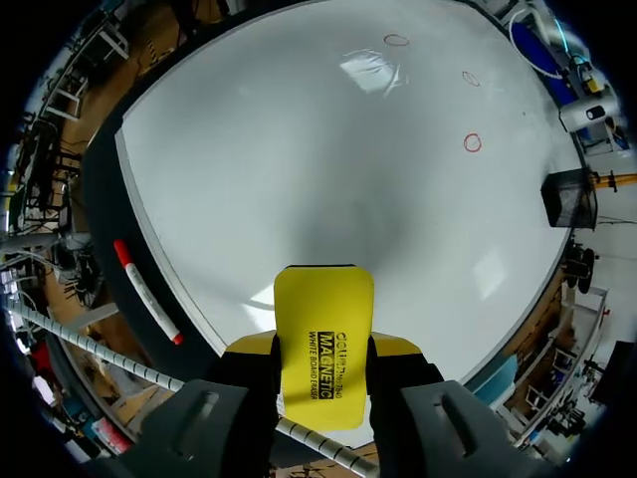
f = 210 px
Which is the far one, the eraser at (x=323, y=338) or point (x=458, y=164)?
Point (x=458, y=164), by depth.

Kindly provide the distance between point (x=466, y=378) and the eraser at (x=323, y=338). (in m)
About 0.265 meters.

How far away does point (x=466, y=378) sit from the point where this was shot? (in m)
Approximately 0.193 meters.

